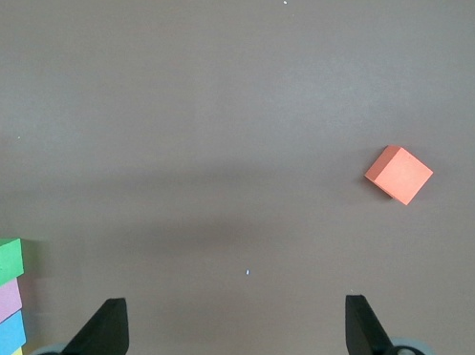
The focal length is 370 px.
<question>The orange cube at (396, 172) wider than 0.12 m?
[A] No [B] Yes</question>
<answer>[A]</answer>
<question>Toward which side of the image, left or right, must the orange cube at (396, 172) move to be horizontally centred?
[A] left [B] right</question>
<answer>[A]</answer>
